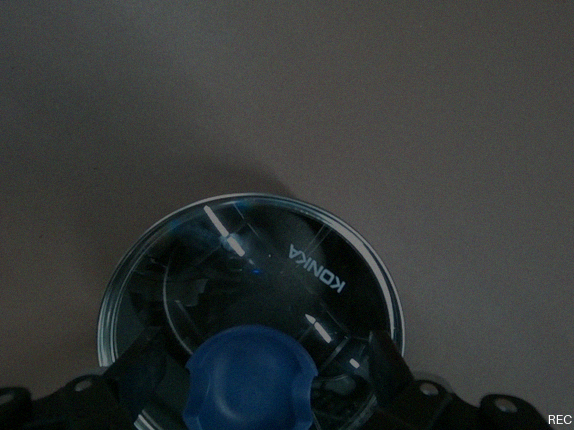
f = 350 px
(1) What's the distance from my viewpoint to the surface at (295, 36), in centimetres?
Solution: 25.7 centimeters
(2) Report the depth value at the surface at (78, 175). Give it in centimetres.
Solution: 25.9 centimeters
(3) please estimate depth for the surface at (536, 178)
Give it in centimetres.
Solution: 27.9 centimeters
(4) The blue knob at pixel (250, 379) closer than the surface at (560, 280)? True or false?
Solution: True
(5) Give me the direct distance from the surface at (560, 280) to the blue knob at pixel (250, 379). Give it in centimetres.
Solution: 28.5 centimeters
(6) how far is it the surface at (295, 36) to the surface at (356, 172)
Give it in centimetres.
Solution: 11.1 centimeters
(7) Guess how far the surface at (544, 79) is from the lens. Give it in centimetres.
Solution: 27.0 centimeters
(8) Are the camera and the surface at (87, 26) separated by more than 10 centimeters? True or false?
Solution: True
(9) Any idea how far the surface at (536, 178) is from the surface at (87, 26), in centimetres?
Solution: 36.3 centimeters
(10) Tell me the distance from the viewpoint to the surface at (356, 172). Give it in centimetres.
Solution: 27.0 centimeters
